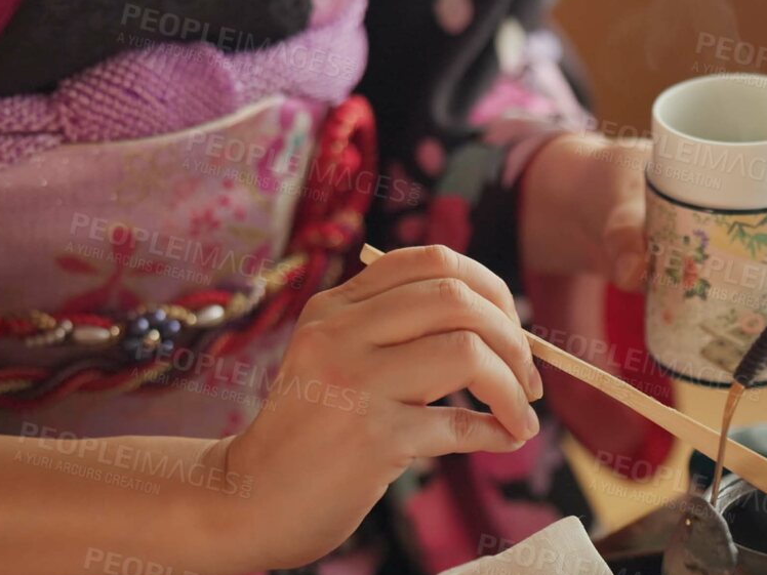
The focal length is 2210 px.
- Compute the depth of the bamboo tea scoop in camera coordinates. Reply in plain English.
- 72.7 cm or so.
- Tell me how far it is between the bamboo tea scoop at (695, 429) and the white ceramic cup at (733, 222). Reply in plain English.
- It's about 7.6 cm.
